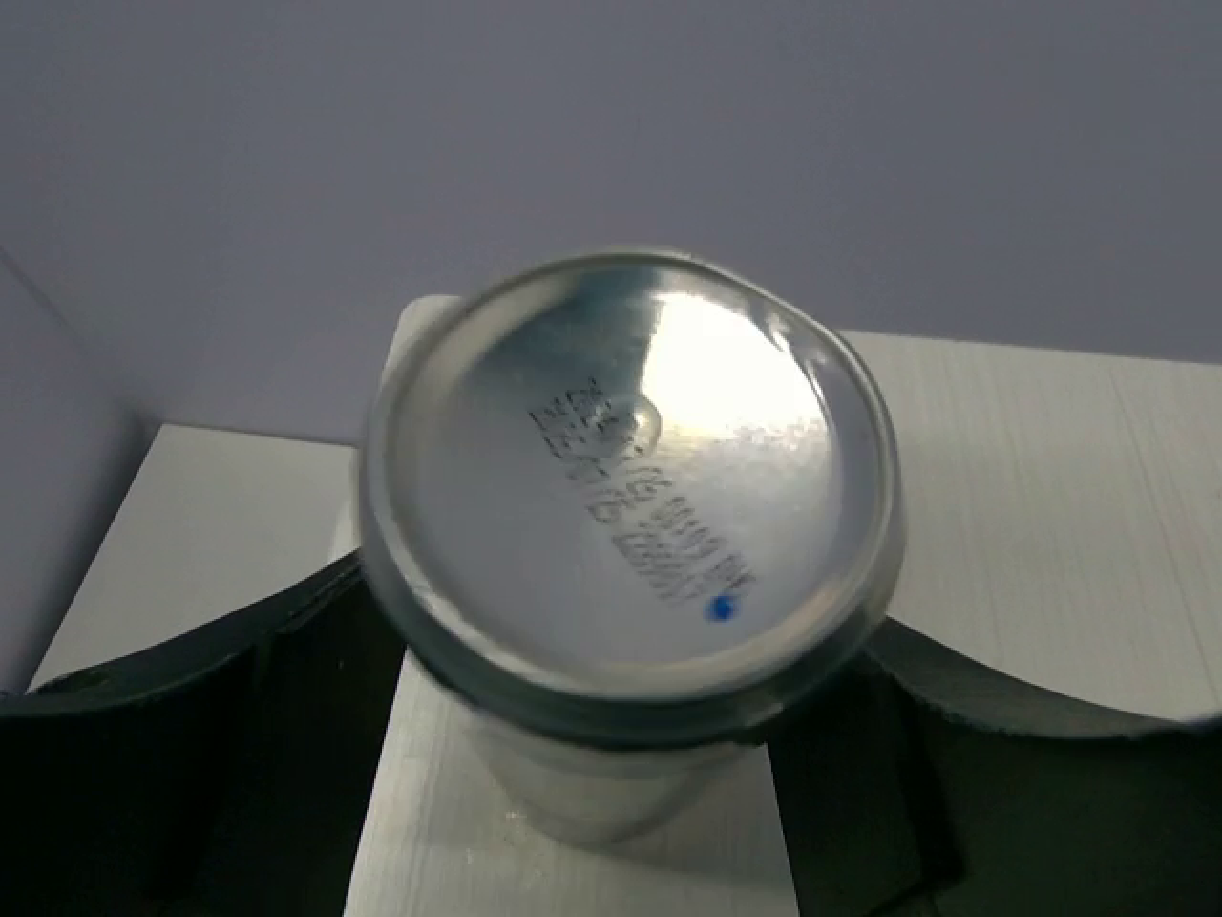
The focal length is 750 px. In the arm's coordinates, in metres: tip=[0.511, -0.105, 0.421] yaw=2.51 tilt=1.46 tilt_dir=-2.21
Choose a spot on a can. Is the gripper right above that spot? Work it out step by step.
Can: pixel (634, 507)
Spot straight below the gripper: (578, 552)
Offset right in the image ≈ 0.005 m
Offset up in the image ≈ -0.022 m (measured in the arm's xy plane; from this camera angle, the point appears above the landing spot)
Image right, in the arm's axes = (cos(yaw), sin(yaw)) = (cos(2.51), sin(2.51)) = (-0.807, 0.590)
Image up, in the arm's axes = (-sin(yaw), cos(yaw)) = (-0.590, -0.807)
Move = offset right × image right + offset up × image up = 0.005 × (-0.807, 0.590) + (-0.022) × (-0.590, -0.807) = (0.009, 0.021) m
Target = tip + move = (0.511, -0.105) + (0.009, 0.021) = (0.520, -0.084) m
Length of the move = √(0.009² + 0.021²) = 0.023 m
Lined up (within 0.02 m)? 0.023 ≥ 0.02, so no
